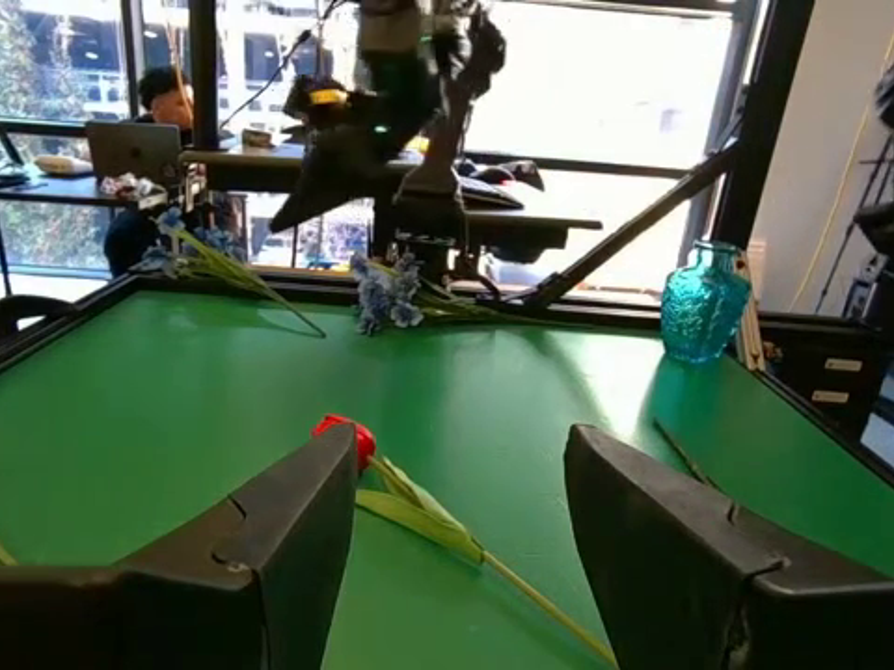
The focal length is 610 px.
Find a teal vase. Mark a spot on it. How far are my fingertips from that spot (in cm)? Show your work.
Where the fingertips would meet: at (467, 446), depth ≈ 11.0 cm
Teal vase: at (706, 294), depth ≈ 64.5 cm
Forward = object depth - fingertip depth = 64.5 - 11.0 = 53.5 cm
Right of the fingertips ≈ 30.7 cm
Down from the fingertips ≈ -6.9 cm
Distance = √(forward² + right² + down²) = √(53.5² + 30.7² + (-6.9)²) = 62.1 cm
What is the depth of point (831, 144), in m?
3.118
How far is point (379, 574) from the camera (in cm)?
33.6
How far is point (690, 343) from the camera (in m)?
0.670
